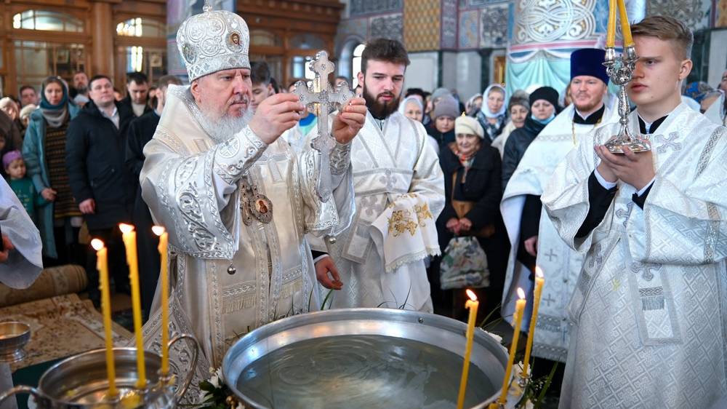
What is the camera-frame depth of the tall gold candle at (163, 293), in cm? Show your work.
Edge pixels: (159, 226), (168, 374)
Physical span across the line of sight ~ 21.9 cm
Span in the image = sqrt((168 - 159)**2 + (374 - 226)**2) = 148 px
Focal length ~ 660 px
Distance = focal length * physical span / span in the image = 660 * 21.9 / 148 = 97.7 cm
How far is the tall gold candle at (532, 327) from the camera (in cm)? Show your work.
Edge pixels: (540, 268), (526, 378)
Physical span across the line of sight ~ 18.3 cm
Span in the image = sqrt((540 - 526)**2 + (378 - 268)**2) = 111 px
Distance = focal length * physical span / span in the image = 660 * 18.3 / 111 = 108.8 cm
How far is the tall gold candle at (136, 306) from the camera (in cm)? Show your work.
Edge pixels: (127, 223), (144, 387)
Physical span across the line of sight ~ 22.5 cm
Span in the image = sqrt((144 - 127)**2 + (387 - 223)**2) = 165 px
Distance = focal length * physical span / span in the image = 660 * 22.5 / 165 = 90.0 cm
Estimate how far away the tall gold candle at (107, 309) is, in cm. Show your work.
Edge pixels: (98, 238), (115, 400)
Physical span across the line of sight ~ 21.1 cm
Span in the image = sqrt((115 - 98)**2 + (400 - 238)**2) = 163 px
Distance = focal length * physical span / span in the image = 660 * 21.1 / 163 = 85.4 cm
